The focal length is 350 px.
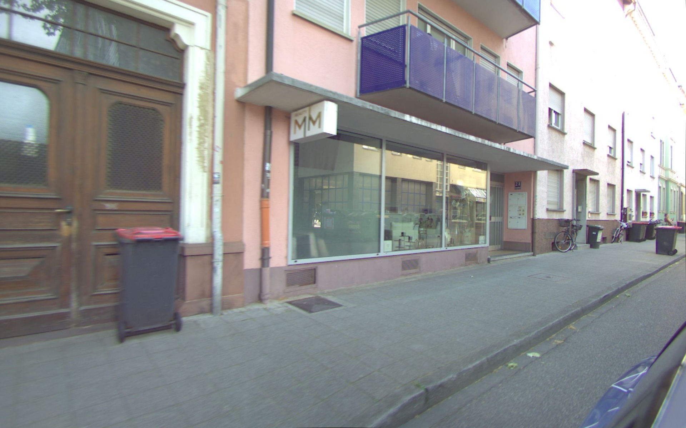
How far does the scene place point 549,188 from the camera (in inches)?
484

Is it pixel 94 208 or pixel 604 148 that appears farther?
pixel 604 148

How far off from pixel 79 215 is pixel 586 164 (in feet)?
54.9

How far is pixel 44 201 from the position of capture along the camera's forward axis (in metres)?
3.63

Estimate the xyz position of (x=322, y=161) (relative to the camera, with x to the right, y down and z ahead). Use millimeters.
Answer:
(-274, -816, 6220)

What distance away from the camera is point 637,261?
10.5 meters

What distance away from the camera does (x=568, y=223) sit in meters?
12.6

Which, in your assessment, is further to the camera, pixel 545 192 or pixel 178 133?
pixel 545 192

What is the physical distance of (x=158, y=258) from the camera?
3568 mm

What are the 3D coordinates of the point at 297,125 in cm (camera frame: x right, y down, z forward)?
(-61, -121, 525)

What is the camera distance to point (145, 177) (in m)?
4.24

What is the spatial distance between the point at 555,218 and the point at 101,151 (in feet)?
43.0

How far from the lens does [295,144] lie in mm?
5829

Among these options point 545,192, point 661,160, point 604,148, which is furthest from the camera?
point 661,160

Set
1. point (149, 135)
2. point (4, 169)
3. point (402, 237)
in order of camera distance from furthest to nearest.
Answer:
point (402, 237)
point (149, 135)
point (4, 169)

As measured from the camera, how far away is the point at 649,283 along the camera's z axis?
305 inches

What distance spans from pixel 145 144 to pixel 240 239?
1591 mm

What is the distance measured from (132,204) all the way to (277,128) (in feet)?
6.94

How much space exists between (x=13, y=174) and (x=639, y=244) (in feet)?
70.0

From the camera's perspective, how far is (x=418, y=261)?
7.31 metres

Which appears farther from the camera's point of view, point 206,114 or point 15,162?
point 206,114

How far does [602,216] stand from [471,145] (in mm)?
12505

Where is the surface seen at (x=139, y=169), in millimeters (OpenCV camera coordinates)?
(-2354, -456, 4206)
